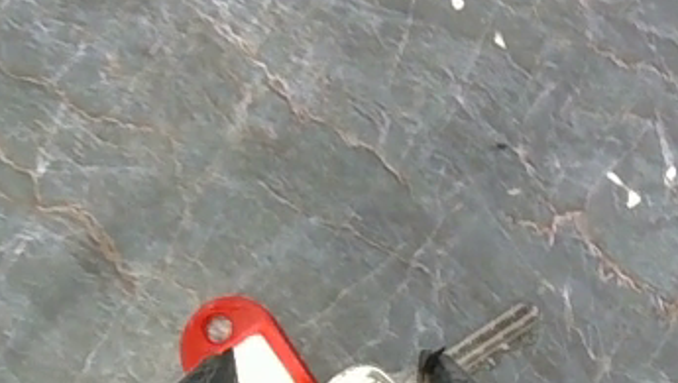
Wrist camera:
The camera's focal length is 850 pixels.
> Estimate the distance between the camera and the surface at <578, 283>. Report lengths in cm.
About 18.0 cm.
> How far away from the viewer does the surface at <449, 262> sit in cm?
About 18.4 cm.
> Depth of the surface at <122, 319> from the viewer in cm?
About 18.5 cm.
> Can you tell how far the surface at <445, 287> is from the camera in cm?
About 18.2 cm.
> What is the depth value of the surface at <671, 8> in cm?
About 19.9 cm.
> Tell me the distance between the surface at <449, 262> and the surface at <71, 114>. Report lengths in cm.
About 9.4 cm.
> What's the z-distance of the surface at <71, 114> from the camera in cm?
About 20.2 cm.
